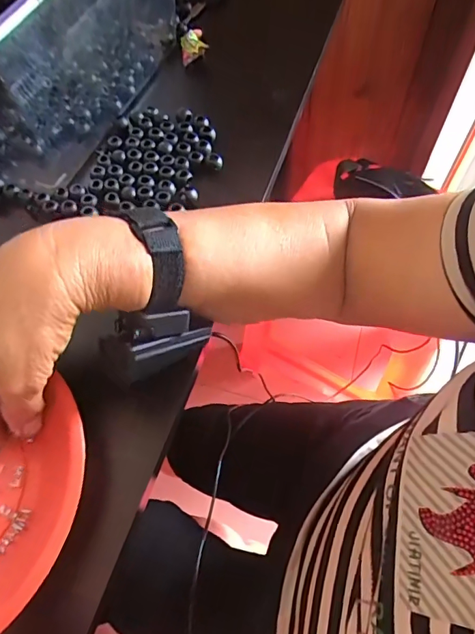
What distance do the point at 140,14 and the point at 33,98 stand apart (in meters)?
0.132

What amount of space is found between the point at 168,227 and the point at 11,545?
0.210m

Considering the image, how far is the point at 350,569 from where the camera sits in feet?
0.827

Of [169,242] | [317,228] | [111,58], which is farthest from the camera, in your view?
[111,58]

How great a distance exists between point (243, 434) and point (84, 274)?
42.4 cm

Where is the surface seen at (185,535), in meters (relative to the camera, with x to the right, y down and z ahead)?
(-0.065, 0.277, 0.558)

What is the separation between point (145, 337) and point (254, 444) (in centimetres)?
37.5

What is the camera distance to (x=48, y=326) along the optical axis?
0.228m

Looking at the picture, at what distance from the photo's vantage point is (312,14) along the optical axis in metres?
0.658

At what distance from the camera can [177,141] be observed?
15.97 inches

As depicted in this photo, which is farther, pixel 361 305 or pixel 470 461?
pixel 361 305

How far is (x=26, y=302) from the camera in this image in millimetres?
220

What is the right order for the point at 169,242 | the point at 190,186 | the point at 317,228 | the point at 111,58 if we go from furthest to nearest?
the point at 111,58
the point at 190,186
the point at 317,228
the point at 169,242

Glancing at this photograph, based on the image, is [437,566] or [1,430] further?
[1,430]

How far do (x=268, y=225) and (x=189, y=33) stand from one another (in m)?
0.305

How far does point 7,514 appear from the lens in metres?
0.267

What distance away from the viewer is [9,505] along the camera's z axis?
0.271 m

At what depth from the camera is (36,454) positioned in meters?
0.286

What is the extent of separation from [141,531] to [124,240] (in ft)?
1.437

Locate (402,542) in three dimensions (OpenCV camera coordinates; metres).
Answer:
(0.074, 0.101, 0.197)

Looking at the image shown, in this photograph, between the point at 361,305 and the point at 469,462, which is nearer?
the point at 469,462

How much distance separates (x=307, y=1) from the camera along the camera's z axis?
0.637 metres

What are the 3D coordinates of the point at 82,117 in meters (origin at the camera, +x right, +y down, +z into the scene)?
(-0.149, -0.192, 0.424)
